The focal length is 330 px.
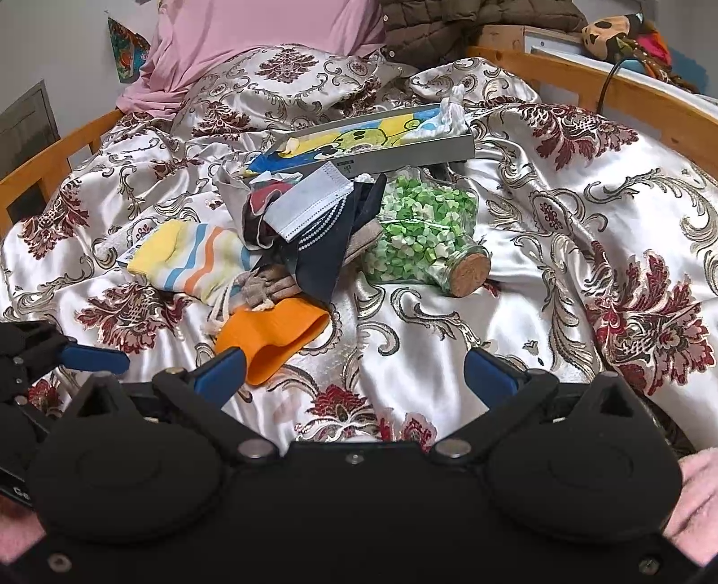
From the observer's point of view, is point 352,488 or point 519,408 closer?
point 352,488

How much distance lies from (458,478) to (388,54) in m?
1.14

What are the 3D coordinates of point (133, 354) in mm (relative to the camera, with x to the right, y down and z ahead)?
(-192, 47, 227)

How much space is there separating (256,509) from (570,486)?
5.2 centimetres

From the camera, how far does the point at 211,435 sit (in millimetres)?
61

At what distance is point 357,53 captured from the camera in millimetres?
913

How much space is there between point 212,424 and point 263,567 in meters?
0.04

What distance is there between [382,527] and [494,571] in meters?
0.02

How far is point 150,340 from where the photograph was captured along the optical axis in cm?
23.6

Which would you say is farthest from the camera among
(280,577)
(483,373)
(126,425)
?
(483,373)

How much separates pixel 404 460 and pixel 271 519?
0.03m

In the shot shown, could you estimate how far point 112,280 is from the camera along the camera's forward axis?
1.036ft

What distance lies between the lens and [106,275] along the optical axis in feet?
1.09

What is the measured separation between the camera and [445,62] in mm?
769

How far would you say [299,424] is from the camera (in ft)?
0.63

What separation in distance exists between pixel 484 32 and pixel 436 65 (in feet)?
0.78

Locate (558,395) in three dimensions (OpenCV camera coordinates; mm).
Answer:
(55, 28, 81)

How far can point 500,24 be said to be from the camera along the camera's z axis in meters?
0.76

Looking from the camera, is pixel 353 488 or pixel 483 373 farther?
pixel 483 373

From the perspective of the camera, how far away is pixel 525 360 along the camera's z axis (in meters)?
0.21

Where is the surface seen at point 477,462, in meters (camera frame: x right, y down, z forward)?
(0.022, 0.031, 0.056)

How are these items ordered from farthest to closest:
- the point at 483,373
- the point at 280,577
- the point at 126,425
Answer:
the point at 483,373
the point at 126,425
the point at 280,577

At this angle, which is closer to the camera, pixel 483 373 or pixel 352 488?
pixel 352 488
